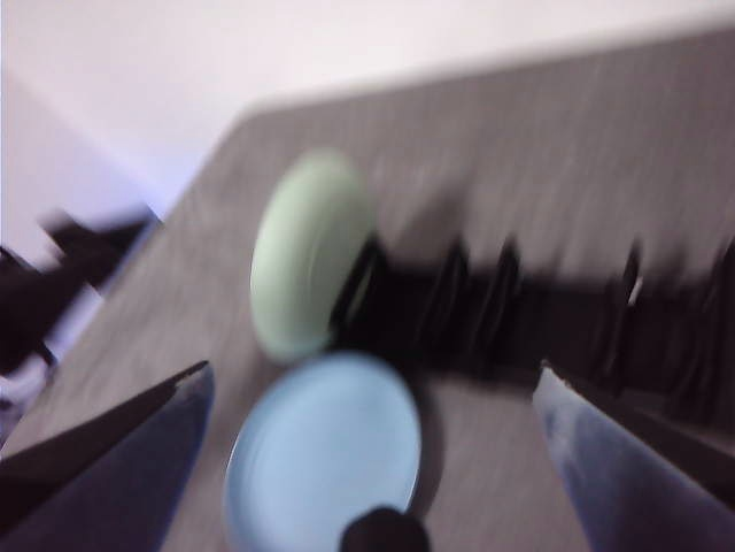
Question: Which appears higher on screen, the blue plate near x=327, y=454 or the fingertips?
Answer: the fingertips

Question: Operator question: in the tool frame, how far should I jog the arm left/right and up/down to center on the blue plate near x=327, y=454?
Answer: left by 1.8 inches / down by 10.2 inches

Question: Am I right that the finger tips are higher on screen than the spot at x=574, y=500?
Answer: yes

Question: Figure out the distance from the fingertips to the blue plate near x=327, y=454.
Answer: about 15.0 inches

